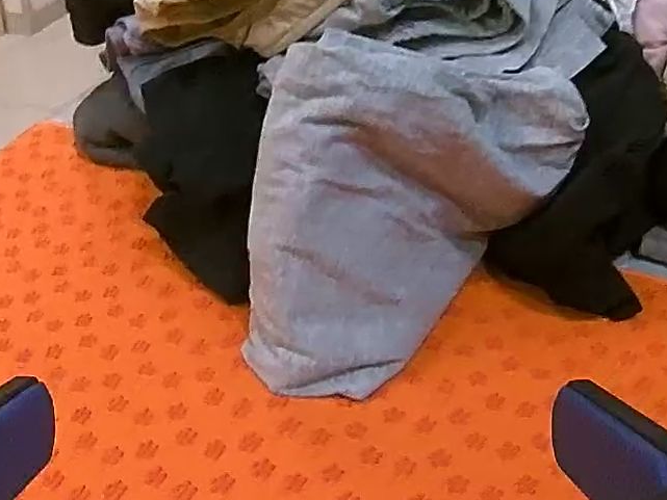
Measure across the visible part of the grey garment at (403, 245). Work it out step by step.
Actual size: about 16.8 cm
Edges: (379, 385), (436, 58)
Apparent size = sqrt((436 - 379)^2 + (385 - 58)^2) = 332 px
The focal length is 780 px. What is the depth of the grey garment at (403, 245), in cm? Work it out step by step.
Depth = focal length * actual size / apparent size = 780 * 16.8 / 332 = 39.5 cm
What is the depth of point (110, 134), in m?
0.558
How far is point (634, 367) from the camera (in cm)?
39.4
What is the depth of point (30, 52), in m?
2.635
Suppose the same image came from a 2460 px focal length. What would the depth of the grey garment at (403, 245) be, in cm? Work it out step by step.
Depth = focal length * actual size / apparent size = 2460 * 16.8 / 332 = 124.5 cm
